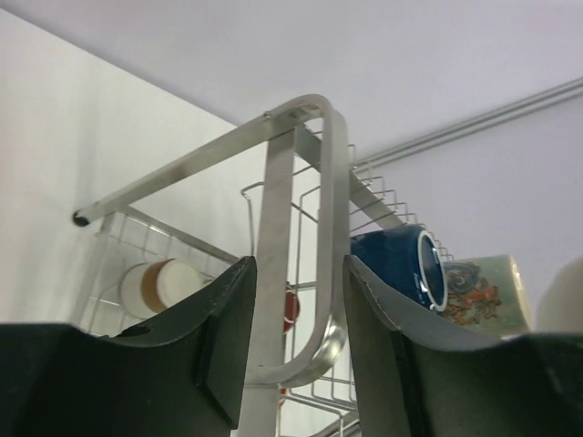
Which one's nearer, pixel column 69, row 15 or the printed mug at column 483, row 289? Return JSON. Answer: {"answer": "printed mug at column 483, row 289"}
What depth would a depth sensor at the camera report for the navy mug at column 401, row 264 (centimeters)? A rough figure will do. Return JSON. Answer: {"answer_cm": 28}
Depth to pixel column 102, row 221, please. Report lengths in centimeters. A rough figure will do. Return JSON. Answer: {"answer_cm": 51}
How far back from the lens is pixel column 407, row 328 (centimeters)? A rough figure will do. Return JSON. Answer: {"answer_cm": 8}
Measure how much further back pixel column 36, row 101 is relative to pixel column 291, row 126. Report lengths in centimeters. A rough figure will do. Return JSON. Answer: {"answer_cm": 19}
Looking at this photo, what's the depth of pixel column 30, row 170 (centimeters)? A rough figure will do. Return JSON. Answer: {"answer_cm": 45}
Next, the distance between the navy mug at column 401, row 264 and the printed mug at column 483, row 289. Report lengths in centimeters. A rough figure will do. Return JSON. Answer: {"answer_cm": 10}
